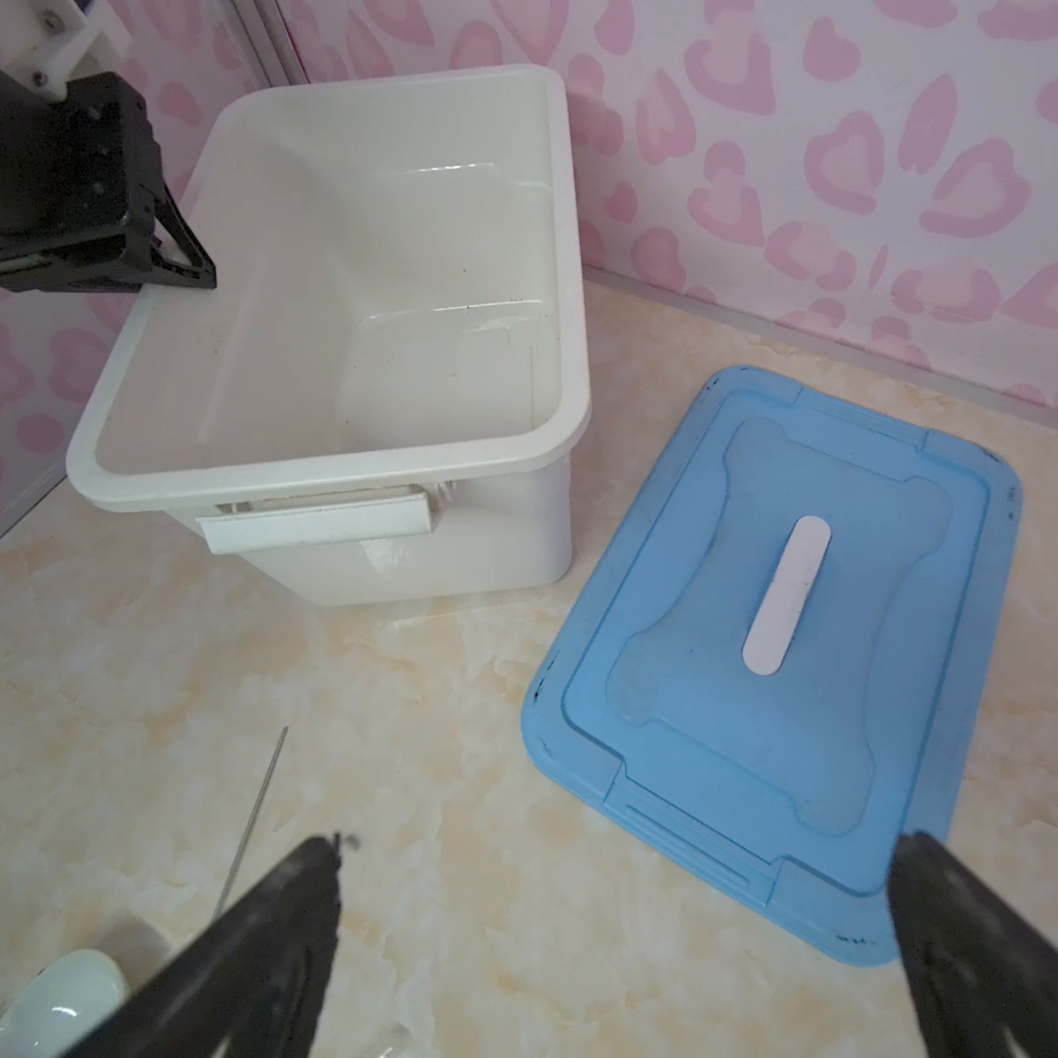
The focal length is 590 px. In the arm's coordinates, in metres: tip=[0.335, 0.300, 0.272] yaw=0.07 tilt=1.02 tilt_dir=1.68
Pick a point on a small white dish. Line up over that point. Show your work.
Small white dish: at (78, 989)
Spot straight below the gripper: (641, 907)
Error right in the image ≈ -0.299 m
Error up in the image ≈ -0.031 m
Image right, in the arm's axes = (cos(yaw), sin(yaw)) = (cos(0.07), sin(0.07)) = (0.998, 0.070)
Image up, in the arm's axes = (-sin(yaw), cos(yaw)) = (-0.070, 0.998)
Move = error right · image right + error up · image up = -0.299 · (0.998, 0.070) + (-0.031) · (-0.070, 0.998) = (-0.296, -0.052) m
New position = tip + move = (0.335, 0.300) + (-0.296, -0.052) = (0.039, 0.248) m
Distance to move = √((-0.296)² + (-0.052)²) = 0.301 m
Already lined up (within 0.02 m)? 0.301 ≥ 0.02, so no
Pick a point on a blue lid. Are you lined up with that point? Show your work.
Blue lid: at (771, 777)
Spot straight below the gripper: (641, 907)
Error right in the image ≈ 0.075 m
Error up in the image ≈ 0.058 m
Image right, in the arm's axes = (cos(yaw), sin(yaw)) = (cos(0.07), sin(0.07)) = (0.998, 0.070)
Image up, in the arm's axes = (-sin(yaw), cos(yaw)) = (-0.070, 0.998)
Move = error right · image right + error up · image up = 0.075 · (0.998, 0.070) + 0.058 · (-0.070, 0.998) = (0.071, 0.063) m
New position = tip + move = (0.335, 0.300) + (0.071, 0.063) = (0.406, 0.363) m
Distance to move = √(0.071² + 0.063²) = 0.095 m
Lined up (within 0.02 m)? 0.095 ≥ 0.02, so no
